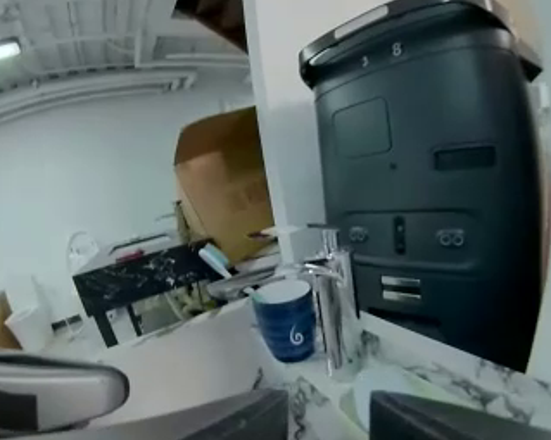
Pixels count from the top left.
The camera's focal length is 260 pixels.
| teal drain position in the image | not in this picture |
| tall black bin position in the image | (430, 154) |
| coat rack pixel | no coat rack in view |
